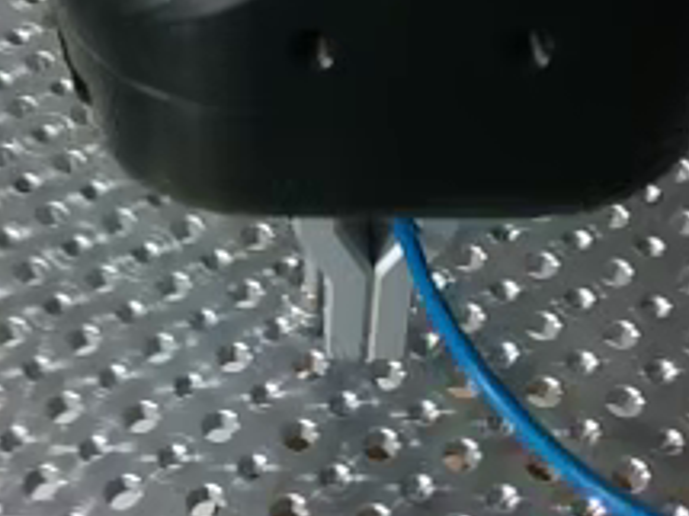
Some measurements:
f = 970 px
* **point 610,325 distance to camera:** 263 millimetres
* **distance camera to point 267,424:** 241 millimetres
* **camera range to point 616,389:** 252 millimetres
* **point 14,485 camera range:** 230 millimetres
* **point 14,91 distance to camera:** 304 millimetres
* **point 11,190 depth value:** 281 millimetres
